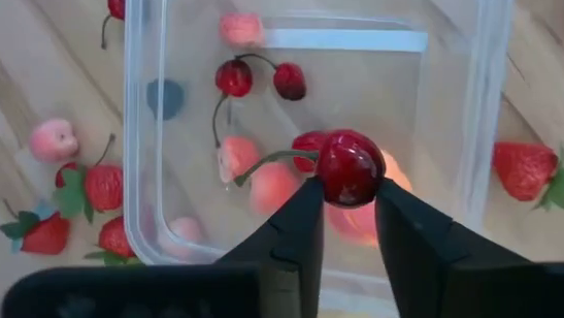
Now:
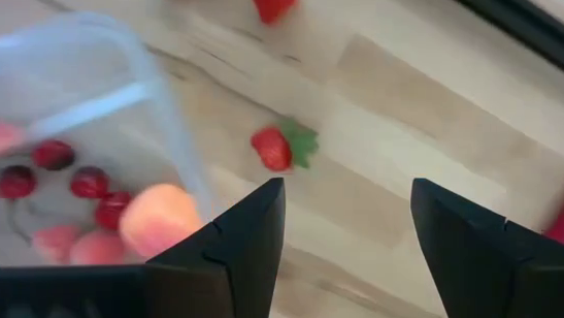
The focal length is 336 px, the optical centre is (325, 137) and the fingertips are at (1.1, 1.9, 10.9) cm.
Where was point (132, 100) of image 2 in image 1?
[401, 49]
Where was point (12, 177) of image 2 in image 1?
[236, 72]
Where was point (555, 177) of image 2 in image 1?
out of view
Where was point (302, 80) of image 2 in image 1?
out of view
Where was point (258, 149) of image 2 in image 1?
[504, 164]
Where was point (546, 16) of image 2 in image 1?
out of view
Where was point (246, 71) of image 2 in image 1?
[524, 70]
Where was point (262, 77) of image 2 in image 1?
[538, 87]
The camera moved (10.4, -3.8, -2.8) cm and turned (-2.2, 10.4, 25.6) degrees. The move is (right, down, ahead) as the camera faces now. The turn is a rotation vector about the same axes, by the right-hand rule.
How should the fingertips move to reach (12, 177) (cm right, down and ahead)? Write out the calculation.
Same point in image 1: (236, 72)
Lens distortion: small
Corrected for the turn = (236, 72) rotated by (2.2, -10.4, -25.6) degrees = (143, 116)
Disparity in x = 143 - 12 = 131 px
Pixels from centre = 143 - 325 = -182 px
Depth = (focal length * move right - pixels from centre * move ahead) / disparity = (336 * 10.4 - (-182) * (-2.8)) / 131 = (3494.4 - 509.6) / 131 = 2984.8 / 131 = 22.8 cm
Right of the camera ~ -21.5 cm
Down from the camera ~ 2.7 cm
From the fingertips = (right, down, depth) - fingertips = (-21.5, 2.7, 22.8) - (1.1, 1.9, 10.9) = (-22.6, 0.8, 11.9) cm
Would the fingertips close on that exact spot? no
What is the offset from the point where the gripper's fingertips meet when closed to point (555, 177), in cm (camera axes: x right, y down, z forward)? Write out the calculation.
Same point in image 1: out of view, so can't triangulate
Estimated depth ~ 26.1 cm
Right of the camera = (x - centre x) * depth / focal length = (555 - 325) * 26.1 / 336 = 17.9 cm
Down from the camera = (y - centre y) * depth / focal length = (177 - 137) * 26.1 / 336 = 3.1 cm
From the fingertips = (right, down, depth) - fingertips = (17.9, 3.1, 26.1) - (1.1, 1.9, 10.9) = (16.8, 1.2, 15.2) cm
Would the fingertips close on that exact spot? no
